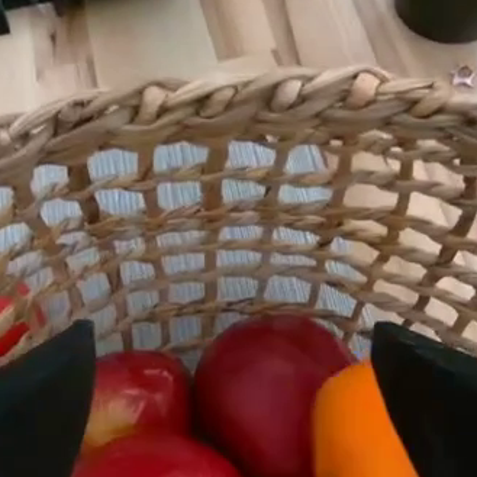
The gripper should steer clear of the black pot at (x=453, y=18). Does that mean moving down or up in the image?
A. up B. down

B. down

Against the black pot at (x=453, y=18) as a reference, what is the depth of the produce at (x=268, y=361) relative to the camera? Pick farther or closer.
A. closer B. farther

A. closer

Toward the produce at (x=268, y=361) in the image: is the basket at (x=250, y=250) moved up or down?
A. down B. up

A. down

